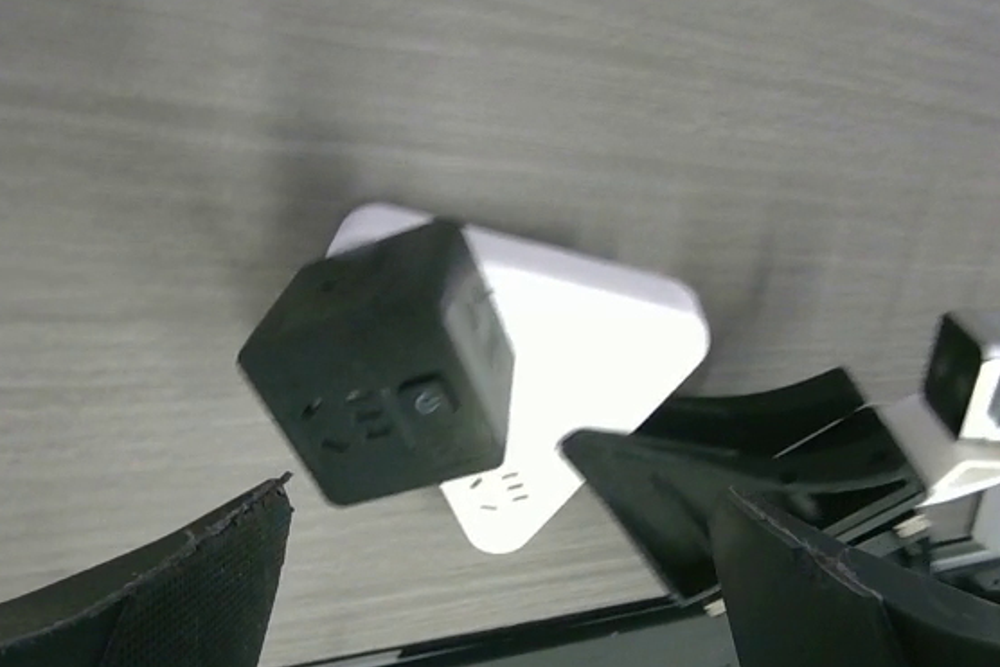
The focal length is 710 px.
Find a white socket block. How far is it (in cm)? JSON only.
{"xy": [605, 333], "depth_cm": 24.6}
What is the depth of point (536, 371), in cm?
25.4
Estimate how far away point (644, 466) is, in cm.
26.7
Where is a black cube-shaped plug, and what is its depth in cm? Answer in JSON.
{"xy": [378, 360], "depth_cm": 18.5}
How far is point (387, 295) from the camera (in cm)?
18.5
